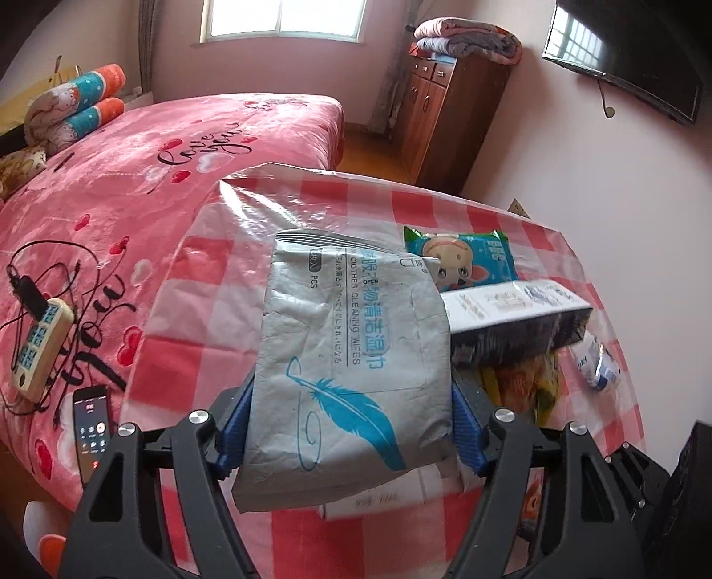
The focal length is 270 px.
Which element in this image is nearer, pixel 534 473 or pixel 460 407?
pixel 460 407

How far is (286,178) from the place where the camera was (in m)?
0.31

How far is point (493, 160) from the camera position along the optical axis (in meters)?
1.16

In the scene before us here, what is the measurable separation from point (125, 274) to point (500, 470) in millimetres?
475

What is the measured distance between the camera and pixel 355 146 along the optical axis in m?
1.90

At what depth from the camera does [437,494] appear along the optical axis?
0.14m

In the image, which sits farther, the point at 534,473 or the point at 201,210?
the point at 201,210

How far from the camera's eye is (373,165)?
171.5cm

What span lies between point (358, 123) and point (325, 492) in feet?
8.53

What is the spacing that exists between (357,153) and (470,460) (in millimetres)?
2035

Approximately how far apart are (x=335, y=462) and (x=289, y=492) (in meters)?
0.02

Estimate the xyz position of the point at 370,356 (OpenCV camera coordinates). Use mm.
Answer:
(7, 24, 100)

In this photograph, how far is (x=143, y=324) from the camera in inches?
10.90

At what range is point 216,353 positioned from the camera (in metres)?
0.18

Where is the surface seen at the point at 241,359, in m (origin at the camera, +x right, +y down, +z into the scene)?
(-0.079, 0.049, 0.180)

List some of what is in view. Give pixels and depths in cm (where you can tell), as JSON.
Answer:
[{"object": "power strip", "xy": [40, 348]}, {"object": "phone", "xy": [91, 427]}, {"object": "red-checked table", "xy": [356, 209], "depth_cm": 31.0}, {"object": "grey wipes pack", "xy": [351, 356], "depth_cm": 9.9}, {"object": "teal wipes pack", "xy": [463, 258], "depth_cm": 21.8}]

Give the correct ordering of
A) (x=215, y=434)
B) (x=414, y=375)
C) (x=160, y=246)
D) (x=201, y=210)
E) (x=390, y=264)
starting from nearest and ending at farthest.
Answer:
(x=215, y=434) → (x=414, y=375) → (x=390, y=264) → (x=201, y=210) → (x=160, y=246)

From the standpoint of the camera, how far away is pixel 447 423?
0.09 metres
